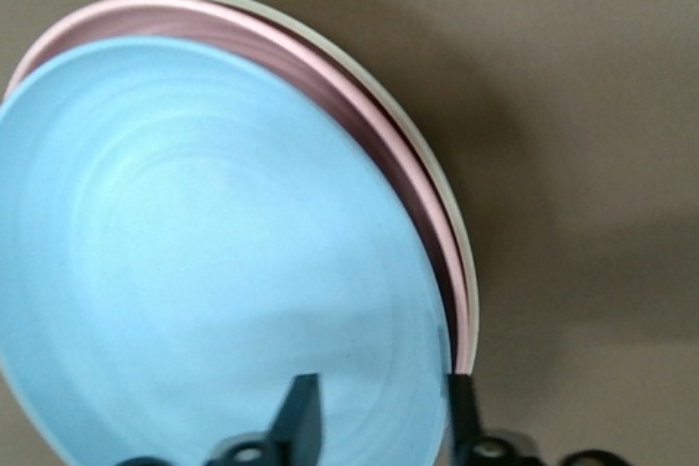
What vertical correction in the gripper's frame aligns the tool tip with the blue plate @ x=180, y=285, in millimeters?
You'd move 20 mm up.
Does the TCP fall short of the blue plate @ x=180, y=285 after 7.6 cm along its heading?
no
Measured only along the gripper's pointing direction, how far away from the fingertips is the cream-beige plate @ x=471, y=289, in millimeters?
About 12 mm.
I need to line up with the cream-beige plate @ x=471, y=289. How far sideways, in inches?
1.1 in to the right, approximately.
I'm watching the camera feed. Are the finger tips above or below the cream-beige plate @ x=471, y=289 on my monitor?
In the picture, the finger tips are below the cream-beige plate @ x=471, y=289.
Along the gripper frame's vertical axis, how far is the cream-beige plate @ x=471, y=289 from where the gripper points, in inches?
The gripper should go 1.2 in up.
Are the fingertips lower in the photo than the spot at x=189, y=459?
No.
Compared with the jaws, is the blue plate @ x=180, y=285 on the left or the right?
Left, no doubt.
